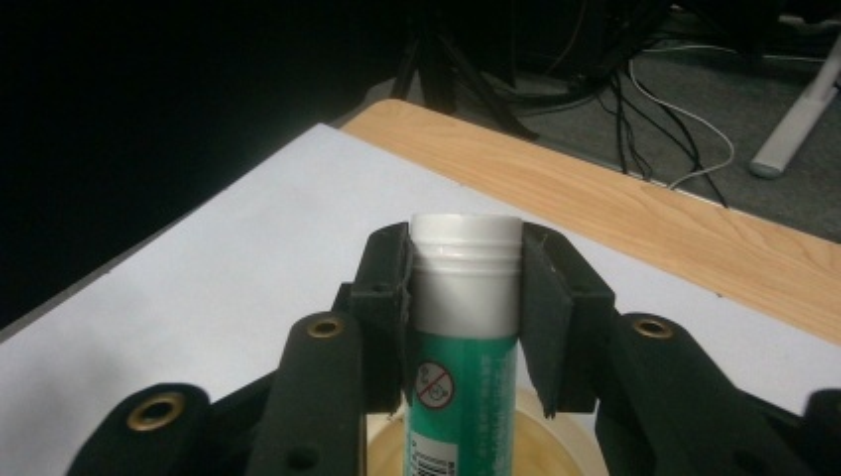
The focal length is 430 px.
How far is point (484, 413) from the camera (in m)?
0.088
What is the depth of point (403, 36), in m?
1.353
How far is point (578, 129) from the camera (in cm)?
137.9
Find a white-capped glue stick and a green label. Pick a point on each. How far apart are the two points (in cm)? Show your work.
White-capped glue stick: at (469, 244), depth ≈ 8.9 cm
Green label: at (459, 429), depth ≈ 8.7 cm
Gap across the image ≈ 3.7 cm
Depth gap = 8.9 - 8.7 = 0.2 cm
Distance = sqrt(gap across the image^2 + depth gap^2) = sqrt(3.7^2 + 0.2^2) = 3.7 cm
